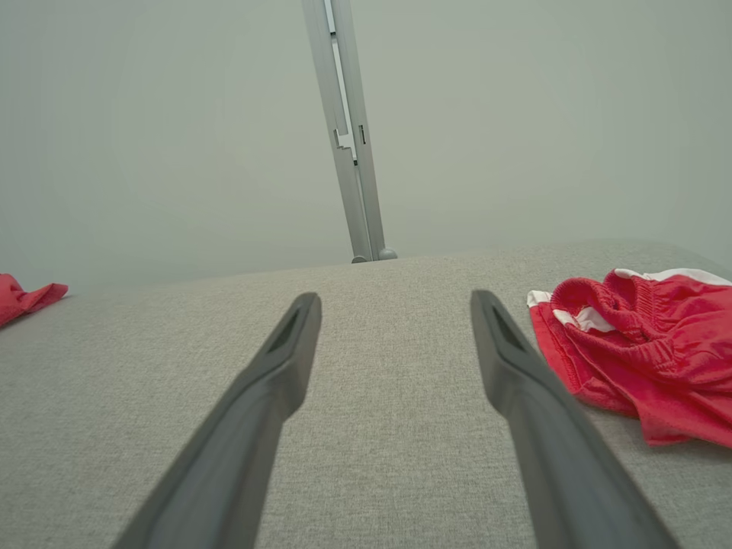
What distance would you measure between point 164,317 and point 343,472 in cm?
30.4

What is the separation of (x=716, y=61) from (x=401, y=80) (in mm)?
554

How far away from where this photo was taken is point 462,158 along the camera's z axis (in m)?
0.727

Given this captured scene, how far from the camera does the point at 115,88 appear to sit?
2.348 feet

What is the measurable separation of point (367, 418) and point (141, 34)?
0.783 metres

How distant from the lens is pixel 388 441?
0.792 ft

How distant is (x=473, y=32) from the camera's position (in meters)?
0.630

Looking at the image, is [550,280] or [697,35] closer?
[550,280]

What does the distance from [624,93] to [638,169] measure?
0.149 m

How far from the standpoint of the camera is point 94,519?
227 mm

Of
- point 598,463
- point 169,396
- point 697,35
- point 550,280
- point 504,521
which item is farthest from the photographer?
point 697,35

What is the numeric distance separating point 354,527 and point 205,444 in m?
0.174

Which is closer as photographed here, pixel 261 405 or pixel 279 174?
pixel 261 405

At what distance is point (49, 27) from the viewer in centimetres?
67.4

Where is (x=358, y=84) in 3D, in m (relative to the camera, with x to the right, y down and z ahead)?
(-0.013, -0.347, 0.684)

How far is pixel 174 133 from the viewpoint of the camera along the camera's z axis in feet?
2.439

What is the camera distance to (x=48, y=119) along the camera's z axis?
750mm

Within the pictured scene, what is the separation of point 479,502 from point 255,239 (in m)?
0.727

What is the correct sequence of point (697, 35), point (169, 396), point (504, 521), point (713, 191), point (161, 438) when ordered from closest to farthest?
point (504, 521), point (161, 438), point (169, 396), point (697, 35), point (713, 191)

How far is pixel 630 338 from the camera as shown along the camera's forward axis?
25.4cm

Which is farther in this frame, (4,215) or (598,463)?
(4,215)

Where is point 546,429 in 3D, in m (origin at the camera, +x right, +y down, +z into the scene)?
(0.033, 0.028, 0.067)

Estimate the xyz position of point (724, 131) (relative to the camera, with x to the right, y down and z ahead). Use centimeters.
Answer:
(67.0, -26.8, 65.2)
